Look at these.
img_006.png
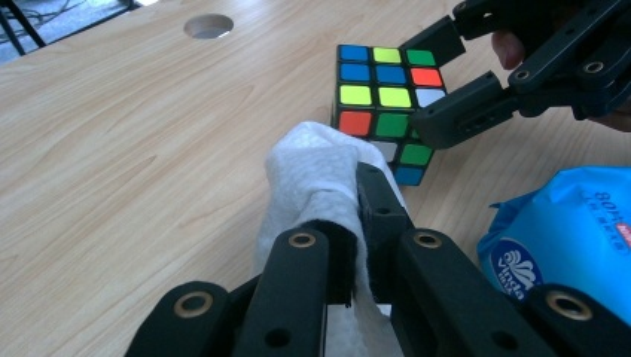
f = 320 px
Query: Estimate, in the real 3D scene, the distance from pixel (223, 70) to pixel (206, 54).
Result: 3.1 cm
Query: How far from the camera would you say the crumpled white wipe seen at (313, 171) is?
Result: 9.7 cm
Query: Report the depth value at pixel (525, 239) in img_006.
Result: 13.8 cm
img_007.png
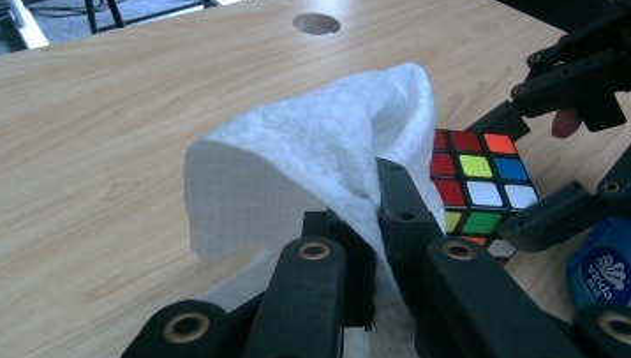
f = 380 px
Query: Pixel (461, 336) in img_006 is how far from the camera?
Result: 4.6 cm
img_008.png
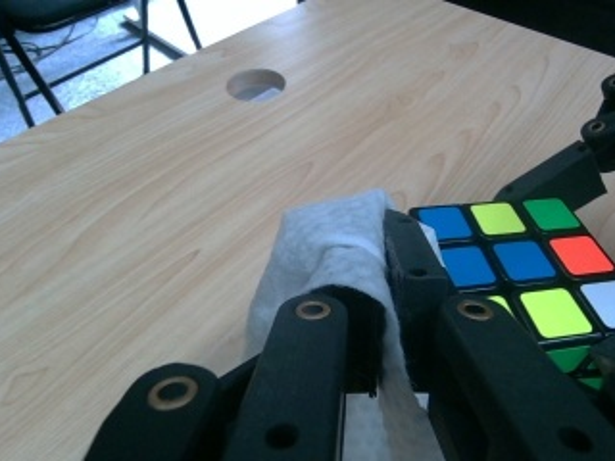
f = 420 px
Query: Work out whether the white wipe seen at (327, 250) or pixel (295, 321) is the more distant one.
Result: the white wipe seen at (327, 250)
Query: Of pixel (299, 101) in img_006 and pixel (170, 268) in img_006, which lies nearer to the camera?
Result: pixel (170, 268) in img_006
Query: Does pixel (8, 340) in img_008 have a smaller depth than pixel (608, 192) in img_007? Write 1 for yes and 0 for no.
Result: 0
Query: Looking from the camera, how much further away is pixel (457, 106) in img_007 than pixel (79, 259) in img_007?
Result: 11.7 cm
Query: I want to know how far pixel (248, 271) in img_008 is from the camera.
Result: 23.5 cm
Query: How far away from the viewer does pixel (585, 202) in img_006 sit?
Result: 12.9 cm
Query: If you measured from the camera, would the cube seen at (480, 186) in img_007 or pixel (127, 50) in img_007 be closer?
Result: the cube seen at (480, 186) in img_007
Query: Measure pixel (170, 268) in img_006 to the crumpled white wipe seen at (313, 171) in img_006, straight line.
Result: 12.2 cm
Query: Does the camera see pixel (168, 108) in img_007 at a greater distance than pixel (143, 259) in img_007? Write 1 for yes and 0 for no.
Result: 1
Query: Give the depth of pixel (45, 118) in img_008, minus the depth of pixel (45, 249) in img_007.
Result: 111.0 cm
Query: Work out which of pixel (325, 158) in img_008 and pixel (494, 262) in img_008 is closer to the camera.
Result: pixel (494, 262) in img_008
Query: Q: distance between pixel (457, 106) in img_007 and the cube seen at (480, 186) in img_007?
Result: 15.9 cm
